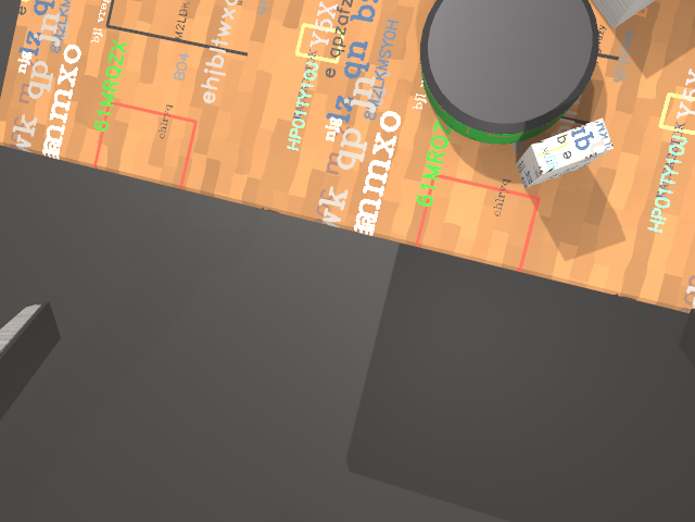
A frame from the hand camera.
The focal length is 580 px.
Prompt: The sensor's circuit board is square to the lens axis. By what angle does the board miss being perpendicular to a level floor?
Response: 81 deg

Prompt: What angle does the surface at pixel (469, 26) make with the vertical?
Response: 90 deg

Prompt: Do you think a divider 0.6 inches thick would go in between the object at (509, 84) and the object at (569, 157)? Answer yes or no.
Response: No

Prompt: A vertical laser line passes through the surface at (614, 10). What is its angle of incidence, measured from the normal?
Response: 90 deg

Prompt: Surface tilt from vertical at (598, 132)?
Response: 89 deg

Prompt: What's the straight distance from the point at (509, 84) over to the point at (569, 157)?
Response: 2.0 inches

